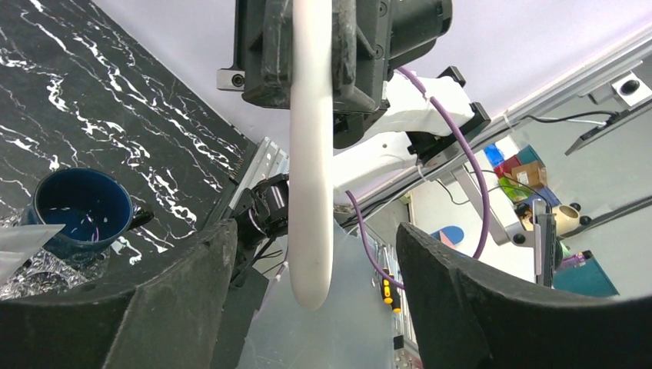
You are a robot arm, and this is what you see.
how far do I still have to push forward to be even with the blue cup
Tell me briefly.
About 6.0 in.
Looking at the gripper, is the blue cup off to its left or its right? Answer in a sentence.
Pretty sure it's left.
